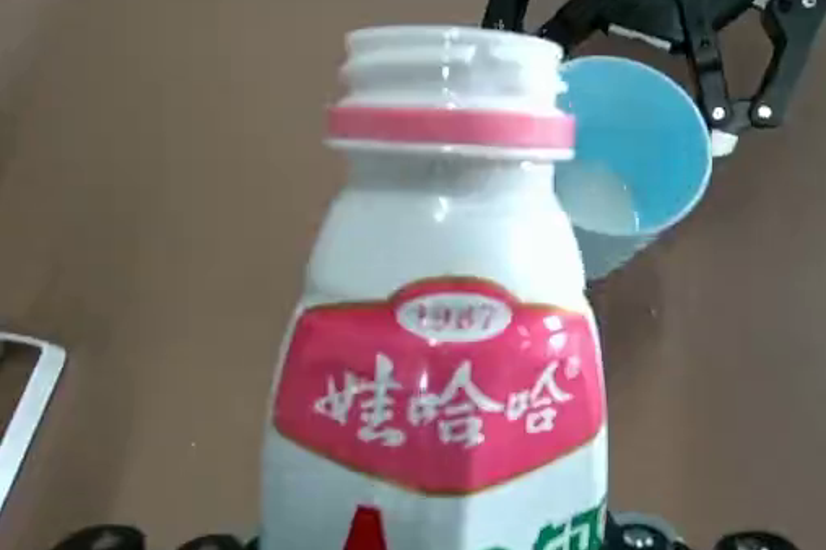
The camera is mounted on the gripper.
**Question:** For a 6 centimetres opening, is the red-pink label narrow enough? Answer in JSON.
**Answer:** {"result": true}

**Question:** Please estimate the real-world length of the red-pink label, taking its longest visible dimension. In cm, please. Answer in JSON.
**Answer:** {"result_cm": 4.9}

**Question:** Estimate depth: the blue cup. In cm, please. Answer in JSON.
**Answer:** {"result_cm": 29.5}

**Question:** Next, the distance between the red-pink label located at (x=447, y=386) and the white bottle located at (x=433, y=459). In cm, please. Answer in JSON.
**Answer:** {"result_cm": 1.0}

